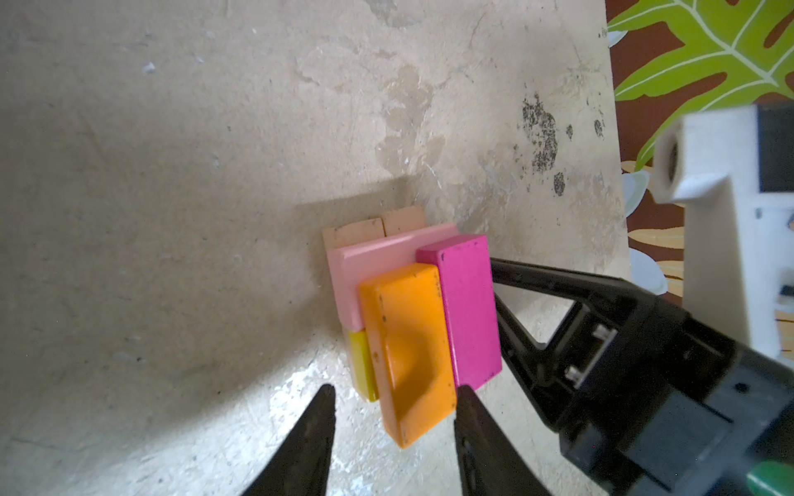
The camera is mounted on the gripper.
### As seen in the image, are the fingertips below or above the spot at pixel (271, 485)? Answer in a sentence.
In the image, the fingertips are above the spot at pixel (271, 485).

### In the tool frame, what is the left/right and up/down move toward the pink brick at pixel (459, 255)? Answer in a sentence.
To aim the arm at the pink brick at pixel (459, 255), jog it 2.7 cm to the right and 3.4 cm up.

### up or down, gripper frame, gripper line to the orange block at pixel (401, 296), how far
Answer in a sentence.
Seen from the wrist camera, the orange block at pixel (401, 296) sits off the gripper axis vertically, at 2.9 cm up.

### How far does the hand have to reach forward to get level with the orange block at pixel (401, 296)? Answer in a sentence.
Depth-wise, along the approach, the orange block at pixel (401, 296) lies in front of the fingers by 1.8 cm.

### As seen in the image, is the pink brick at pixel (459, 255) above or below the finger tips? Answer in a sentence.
The pink brick at pixel (459, 255) appears above the finger tips in the image.

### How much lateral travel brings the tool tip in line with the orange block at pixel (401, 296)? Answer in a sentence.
The lateral shift required before the jaws line up with the orange block at pixel (401, 296) is 0.3 cm to the right.

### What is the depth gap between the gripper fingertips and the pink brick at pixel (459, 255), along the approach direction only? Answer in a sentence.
The approach depth from the fingertips to the pink brick at pixel (459, 255) is about 3.6 cm.

